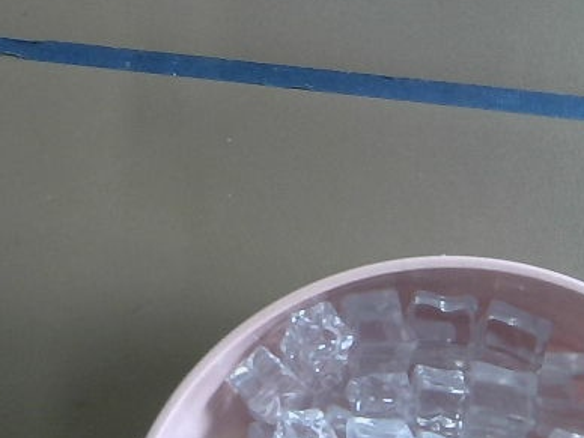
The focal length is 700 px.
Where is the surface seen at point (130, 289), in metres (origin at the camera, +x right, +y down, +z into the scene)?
(-0.072, 0.031, 0.310)

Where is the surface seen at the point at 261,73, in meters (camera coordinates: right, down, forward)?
(-0.014, -0.065, 0.305)

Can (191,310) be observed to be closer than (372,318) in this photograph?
No

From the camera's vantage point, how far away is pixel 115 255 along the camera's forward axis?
1.017 ft

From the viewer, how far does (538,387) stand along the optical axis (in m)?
0.254

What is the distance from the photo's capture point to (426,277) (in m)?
0.226

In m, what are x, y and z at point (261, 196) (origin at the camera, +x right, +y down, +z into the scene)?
(-0.014, -0.010, 0.306)

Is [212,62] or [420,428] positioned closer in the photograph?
[420,428]

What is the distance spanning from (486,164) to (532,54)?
2.01 inches

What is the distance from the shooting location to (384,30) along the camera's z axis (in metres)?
0.302

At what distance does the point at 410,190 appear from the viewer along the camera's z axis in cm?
30.3

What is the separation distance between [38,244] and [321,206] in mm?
128

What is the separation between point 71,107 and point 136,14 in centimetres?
5.1

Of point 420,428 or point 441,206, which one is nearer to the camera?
point 420,428

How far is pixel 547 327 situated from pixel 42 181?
0.716 feet

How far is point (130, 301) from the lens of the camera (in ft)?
1.017

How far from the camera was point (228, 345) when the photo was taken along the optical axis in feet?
0.689

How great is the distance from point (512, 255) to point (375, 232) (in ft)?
0.192

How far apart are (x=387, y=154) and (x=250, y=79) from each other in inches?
2.71

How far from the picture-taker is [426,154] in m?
0.302

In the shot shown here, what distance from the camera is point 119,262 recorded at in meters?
0.310
